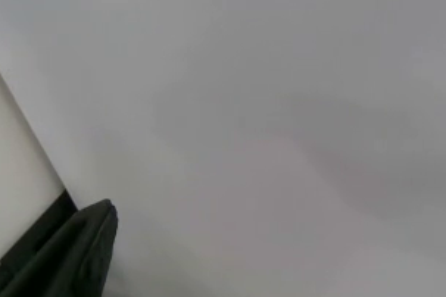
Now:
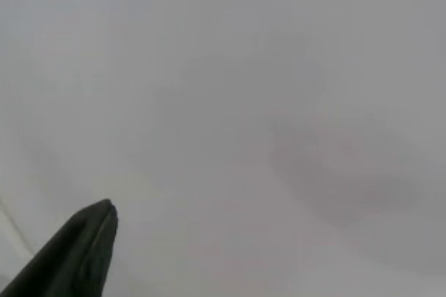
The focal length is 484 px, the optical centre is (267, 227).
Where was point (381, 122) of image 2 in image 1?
out of view
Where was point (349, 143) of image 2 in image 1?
[430, 129]
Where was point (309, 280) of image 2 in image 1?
[362, 264]
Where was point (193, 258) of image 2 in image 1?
[241, 228]
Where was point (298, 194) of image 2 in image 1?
[363, 177]
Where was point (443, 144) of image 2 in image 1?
out of view
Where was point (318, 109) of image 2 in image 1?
[400, 89]
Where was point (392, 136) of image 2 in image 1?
out of view
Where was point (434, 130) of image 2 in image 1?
out of view
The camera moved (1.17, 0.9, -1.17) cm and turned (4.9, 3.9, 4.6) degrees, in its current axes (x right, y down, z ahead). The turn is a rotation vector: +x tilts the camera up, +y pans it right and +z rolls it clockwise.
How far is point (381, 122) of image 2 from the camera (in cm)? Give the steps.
Same point in image 1: out of view, so can't triangulate
Estimated depth: about 18.2 cm
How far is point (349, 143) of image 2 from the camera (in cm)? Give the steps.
Same point in image 1: (430, 129)
Lens distortion: small
With the camera's turn undone = (430, 129) rotated by (-4.9, -3.9, -4.6) degrees = (386, 162)
Parallax in x = 386 - 349 = 37 px
Pixels from centre = 386 - 267 = 119 px
Depth = (focal length * move right - pixels from centre * move ahead) / parallax = (484 * 1.17 - 119 * (-1.17)) / 37 = (566.28 - (-139.23)) / 37 = 705.51 / 37 = 19.1 cm
